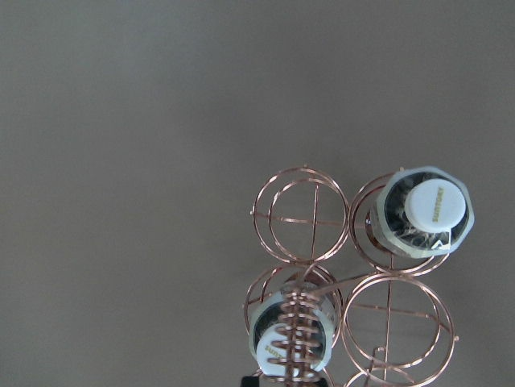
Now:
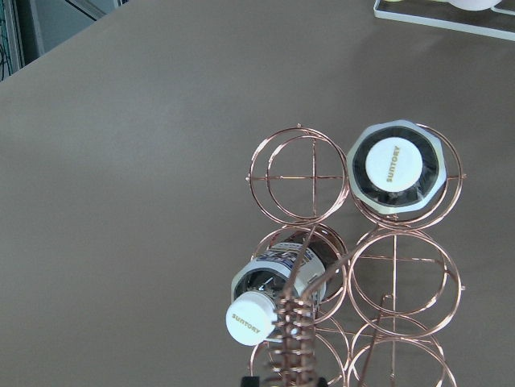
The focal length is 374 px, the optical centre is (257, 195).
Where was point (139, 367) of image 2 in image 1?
[119, 82]
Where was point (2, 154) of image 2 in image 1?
out of view
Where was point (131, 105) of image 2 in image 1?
out of view
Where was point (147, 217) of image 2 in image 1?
out of view
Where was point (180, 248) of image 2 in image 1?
out of view
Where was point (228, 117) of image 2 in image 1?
out of view
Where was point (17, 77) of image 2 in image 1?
out of view
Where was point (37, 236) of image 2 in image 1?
out of view
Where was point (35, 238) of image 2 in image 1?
out of view
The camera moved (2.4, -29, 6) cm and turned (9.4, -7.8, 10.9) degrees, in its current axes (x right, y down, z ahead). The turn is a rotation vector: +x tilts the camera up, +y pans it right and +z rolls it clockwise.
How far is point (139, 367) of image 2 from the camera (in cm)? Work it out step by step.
In image 1: (119, 82)
Lens distortion: small
Corrected for the turn = (119, 82) rotated by (-9.4, 7.8, -10.9) degrees = (166, 171)
Disparity in y = 171 − 367 = -196 px
Pixels from centre = 171 − 195 = -24 px
Depth = (focal length × move down − pixels from centre × move ahead) / disparity = (374 × (-29) − (-24) × 6) / (-196) = (-10846 − (-144)) / (-196) = -10702 / (-196) = 54.6 cm
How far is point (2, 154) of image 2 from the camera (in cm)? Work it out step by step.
In image 1: out of view, so can't triangulate
Depth by eye ≈ 71.3 cm
